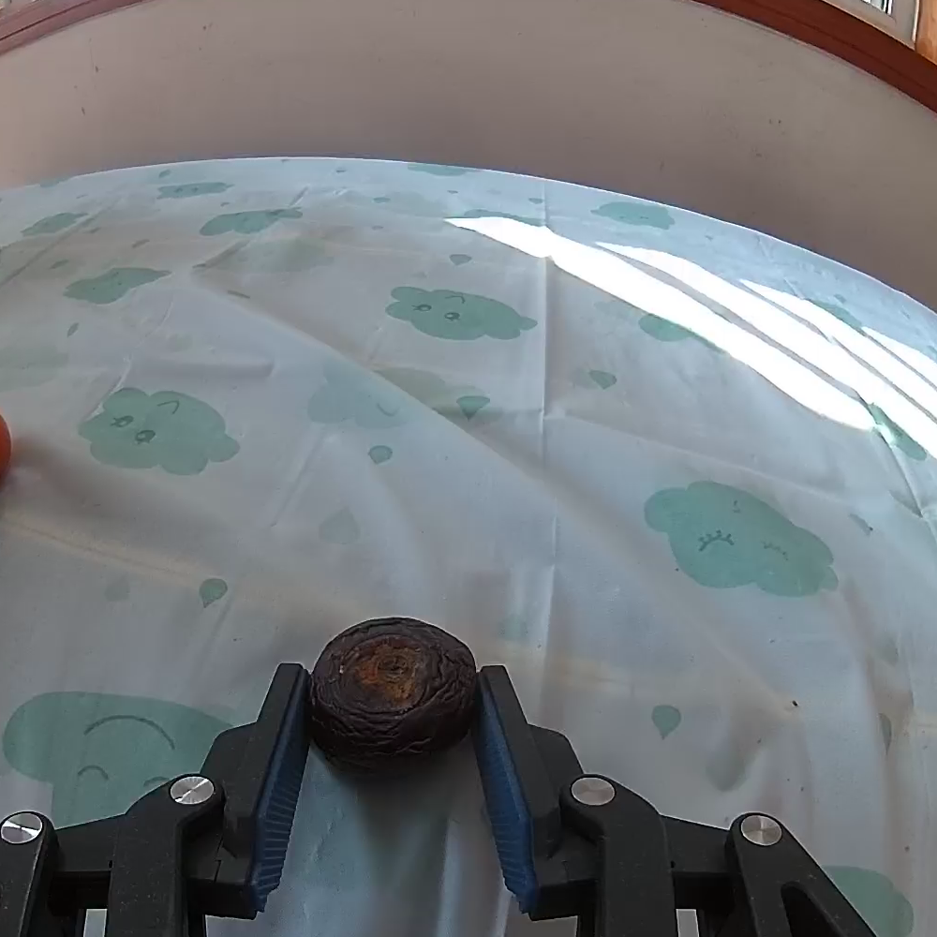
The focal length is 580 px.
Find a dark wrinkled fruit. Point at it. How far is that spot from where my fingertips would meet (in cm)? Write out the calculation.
Where the fingertips would meet: at (392, 690), depth ≈ 12.9 cm
Dark wrinkled fruit: at (393, 685), depth ≈ 10.9 cm
Ahead = object depth - fingertip depth = 10.9 - 12.9 = -2.0 cm
Right of the fingertips ≈ 0.0 cm
Down from the fingertips ≈ -0.7 cm
Total distance = √(ahead² + right² + down²) = √((-2.0)² + 0.0² + (-0.7)²) = 2.1 cm
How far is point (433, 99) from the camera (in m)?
0.53
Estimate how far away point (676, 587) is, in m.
0.15
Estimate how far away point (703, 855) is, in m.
0.07
